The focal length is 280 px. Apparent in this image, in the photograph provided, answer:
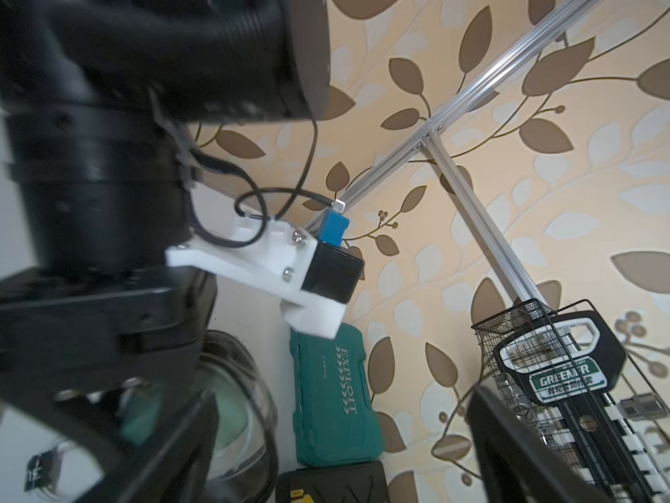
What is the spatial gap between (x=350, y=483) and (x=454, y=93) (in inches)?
31.06

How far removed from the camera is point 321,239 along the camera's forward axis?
16.6 cm

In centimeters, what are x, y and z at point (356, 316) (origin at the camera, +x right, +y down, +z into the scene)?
(5.6, 15.2, 71.8)

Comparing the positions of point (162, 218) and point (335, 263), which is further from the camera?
point (335, 263)

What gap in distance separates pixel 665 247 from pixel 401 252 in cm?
42.3

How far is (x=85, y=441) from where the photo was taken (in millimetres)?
126

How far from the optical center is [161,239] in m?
0.119

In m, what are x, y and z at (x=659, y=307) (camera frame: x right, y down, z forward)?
(0.453, 0.073, 0.388)

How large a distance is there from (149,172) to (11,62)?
4.9 cm

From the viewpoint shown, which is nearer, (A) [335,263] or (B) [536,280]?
(A) [335,263]

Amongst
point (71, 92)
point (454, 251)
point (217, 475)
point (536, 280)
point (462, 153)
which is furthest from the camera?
point (462, 153)

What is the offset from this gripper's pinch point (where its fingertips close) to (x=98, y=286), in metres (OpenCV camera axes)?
(-0.090, -0.037, 0.010)

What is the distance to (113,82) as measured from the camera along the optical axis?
104 mm

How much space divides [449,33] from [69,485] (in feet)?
2.747

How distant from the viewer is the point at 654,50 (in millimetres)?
471

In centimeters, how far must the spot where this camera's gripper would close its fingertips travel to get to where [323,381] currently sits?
45.3

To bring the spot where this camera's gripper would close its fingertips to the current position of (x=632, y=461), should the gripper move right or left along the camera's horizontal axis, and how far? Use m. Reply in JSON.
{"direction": "right", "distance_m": 0.284}

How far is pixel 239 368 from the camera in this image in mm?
185

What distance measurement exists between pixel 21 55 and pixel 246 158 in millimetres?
601

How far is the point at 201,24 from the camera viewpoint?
0.310ft

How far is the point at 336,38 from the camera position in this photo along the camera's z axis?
0.521 m

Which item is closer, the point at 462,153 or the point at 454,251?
the point at 454,251

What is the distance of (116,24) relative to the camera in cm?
9.2

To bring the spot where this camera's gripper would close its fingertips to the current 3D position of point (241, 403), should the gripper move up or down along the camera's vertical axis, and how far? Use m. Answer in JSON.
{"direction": "down", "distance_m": 0.038}

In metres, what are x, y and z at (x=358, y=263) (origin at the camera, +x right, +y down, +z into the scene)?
(0.014, 0.006, 0.166)

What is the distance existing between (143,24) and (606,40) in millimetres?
783

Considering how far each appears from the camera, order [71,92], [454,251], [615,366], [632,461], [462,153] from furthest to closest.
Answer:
[462,153]
[454,251]
[615,366]
[632,461]
[71,92]
